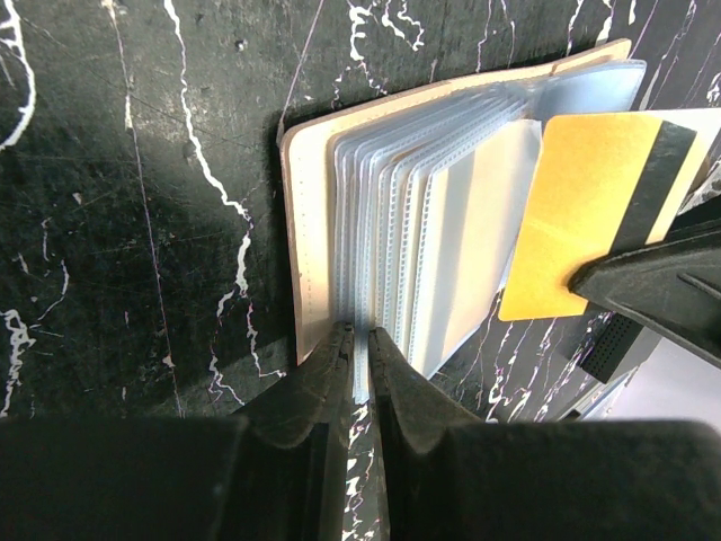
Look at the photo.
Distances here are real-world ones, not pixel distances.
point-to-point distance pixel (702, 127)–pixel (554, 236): 52 mm.
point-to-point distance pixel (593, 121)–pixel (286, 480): 131 mm.
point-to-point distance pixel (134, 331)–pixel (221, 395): 40 mm.
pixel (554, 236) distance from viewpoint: 167 mm.
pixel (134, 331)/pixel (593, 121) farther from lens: Pixel (593, 121).
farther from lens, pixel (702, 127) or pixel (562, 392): Pixel (562, 392).
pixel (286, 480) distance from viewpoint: 49 mm.
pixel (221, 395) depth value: 144 mm.
